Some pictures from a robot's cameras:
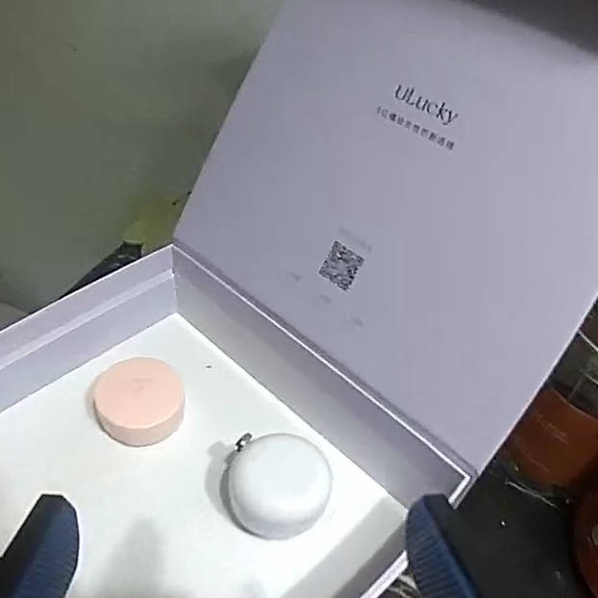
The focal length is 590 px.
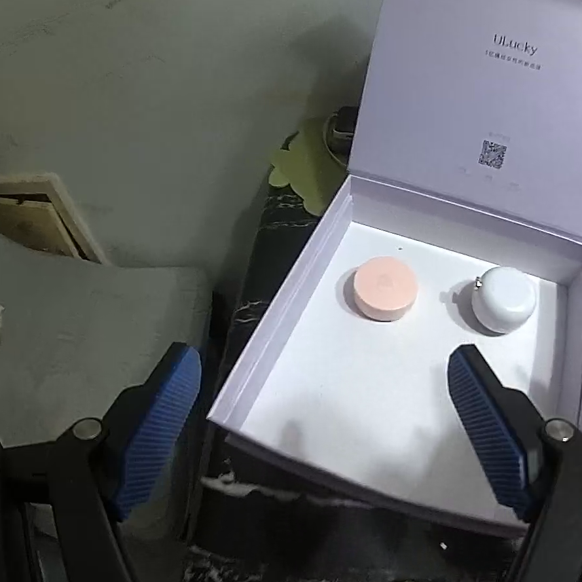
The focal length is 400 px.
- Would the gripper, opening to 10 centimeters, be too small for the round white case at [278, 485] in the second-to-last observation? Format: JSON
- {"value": false}
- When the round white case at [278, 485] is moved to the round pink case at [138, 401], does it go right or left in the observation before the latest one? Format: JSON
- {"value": "left"}
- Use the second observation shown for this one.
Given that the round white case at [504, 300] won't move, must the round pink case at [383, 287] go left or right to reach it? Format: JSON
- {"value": "right"}
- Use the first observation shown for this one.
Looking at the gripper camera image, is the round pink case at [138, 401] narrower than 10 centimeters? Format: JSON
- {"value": true}
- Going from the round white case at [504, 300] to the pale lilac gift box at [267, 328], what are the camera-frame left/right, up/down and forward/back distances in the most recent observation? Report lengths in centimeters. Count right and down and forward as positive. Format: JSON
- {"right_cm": -17.0, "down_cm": 1.2, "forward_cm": -2.2}
